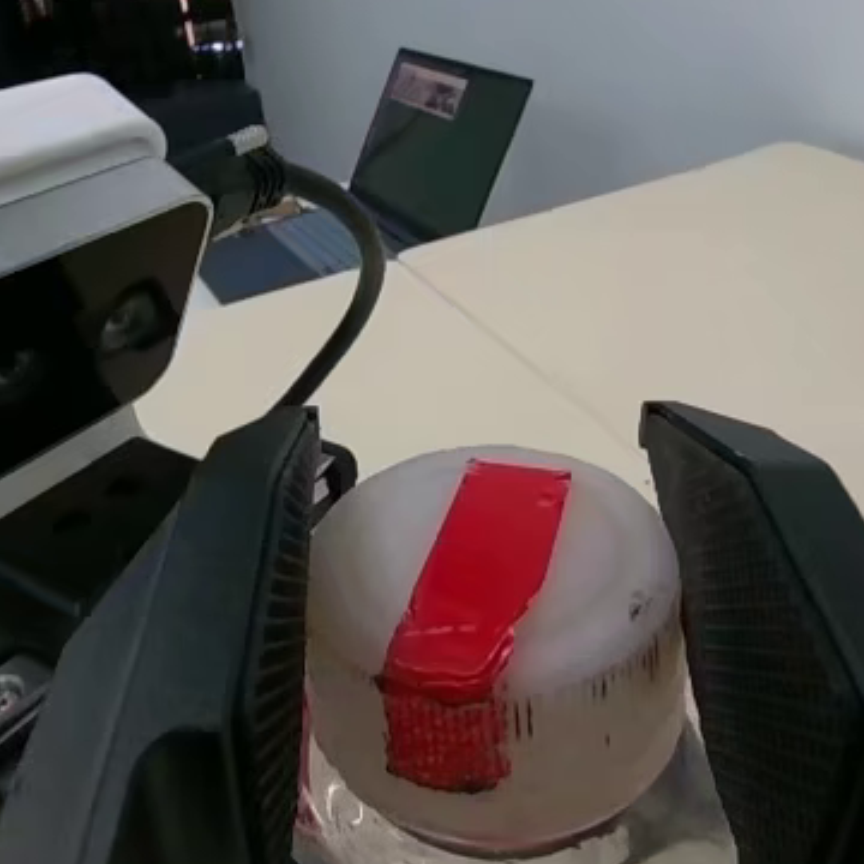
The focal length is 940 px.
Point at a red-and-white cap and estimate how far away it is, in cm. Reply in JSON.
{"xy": [481, 637], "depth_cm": 8.3}
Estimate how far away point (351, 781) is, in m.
0.093
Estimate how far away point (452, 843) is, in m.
0.092
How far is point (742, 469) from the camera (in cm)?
7.8
